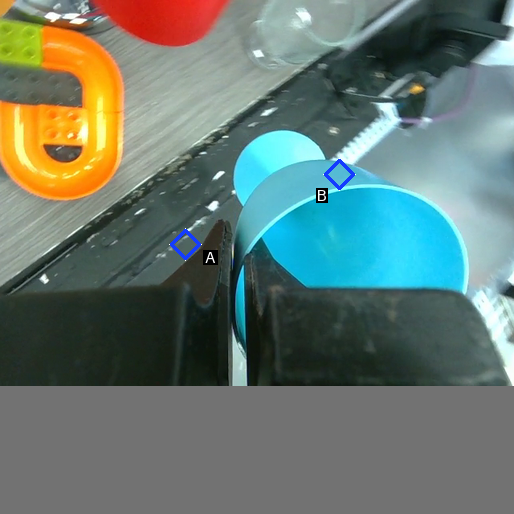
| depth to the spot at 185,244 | 0.371m |
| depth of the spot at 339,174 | 0.123m |
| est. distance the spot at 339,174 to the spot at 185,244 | 0.277m |
